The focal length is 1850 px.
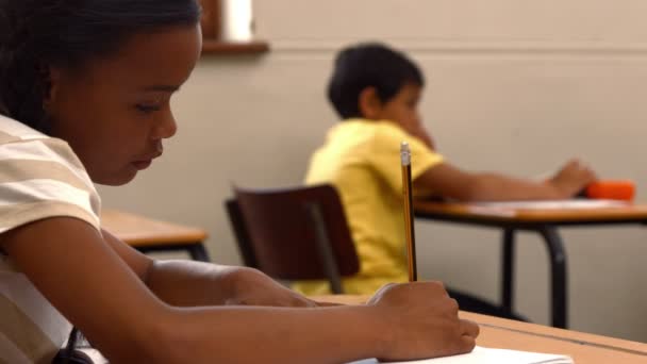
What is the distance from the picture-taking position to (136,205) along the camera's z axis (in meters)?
5.91

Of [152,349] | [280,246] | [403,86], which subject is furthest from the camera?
[403,86]

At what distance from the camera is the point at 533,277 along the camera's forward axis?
726 centimetres

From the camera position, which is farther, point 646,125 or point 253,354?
point 646,125

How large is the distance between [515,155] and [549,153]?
0.18m

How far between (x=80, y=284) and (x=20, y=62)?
355mm

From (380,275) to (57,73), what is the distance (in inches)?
131

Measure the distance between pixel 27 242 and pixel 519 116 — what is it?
568cm

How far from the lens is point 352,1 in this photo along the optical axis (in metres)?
6.50

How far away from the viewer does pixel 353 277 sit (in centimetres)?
492

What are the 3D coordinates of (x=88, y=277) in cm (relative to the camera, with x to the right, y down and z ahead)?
(-19, 8, 151)

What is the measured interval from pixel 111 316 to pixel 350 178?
3.76m

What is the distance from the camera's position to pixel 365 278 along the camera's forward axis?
503 centimetres

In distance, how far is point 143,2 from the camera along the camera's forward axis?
5.73ft

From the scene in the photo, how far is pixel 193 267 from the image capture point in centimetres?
227

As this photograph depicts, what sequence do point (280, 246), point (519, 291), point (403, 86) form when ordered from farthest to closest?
point (519, 291) > point (403, 86) > point (280, 246)

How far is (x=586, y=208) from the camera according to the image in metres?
5.06

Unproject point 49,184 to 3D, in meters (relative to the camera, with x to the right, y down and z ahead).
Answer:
(-0.23, 0.00, 1.55)

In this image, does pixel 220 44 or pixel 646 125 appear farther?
pixel 646 125

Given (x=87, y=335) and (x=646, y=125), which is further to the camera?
(x=646, y=125)

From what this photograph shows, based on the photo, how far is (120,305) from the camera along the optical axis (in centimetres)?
151

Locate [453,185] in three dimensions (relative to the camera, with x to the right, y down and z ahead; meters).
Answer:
(0.38, 0.01, 5.40)

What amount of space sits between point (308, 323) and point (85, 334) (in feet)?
0.69
